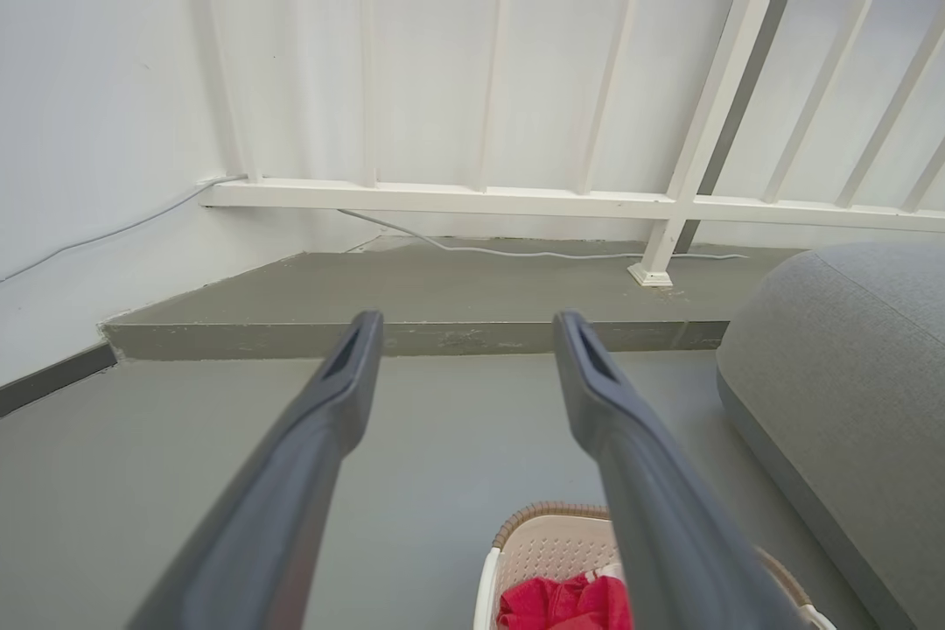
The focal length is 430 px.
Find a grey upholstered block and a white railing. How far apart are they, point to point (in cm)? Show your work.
Grey upholstered block: at (867, 348), depth ≈ 43.1 cm
White railing: at (474, 198), depth ≈ 74.4 cm
Gap across the image ≈ 46.0 cm
Depth gap = 74.4 - 43.1 = 31.3 cm
Total distance = √(gap across the image² + depth gap²) = √(46.0² + 31.3²) = 55.6 cm
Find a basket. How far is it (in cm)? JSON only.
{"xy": [556, 541], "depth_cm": 42.3}
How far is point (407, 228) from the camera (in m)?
0.948
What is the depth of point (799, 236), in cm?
106.9
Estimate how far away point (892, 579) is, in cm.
38.6
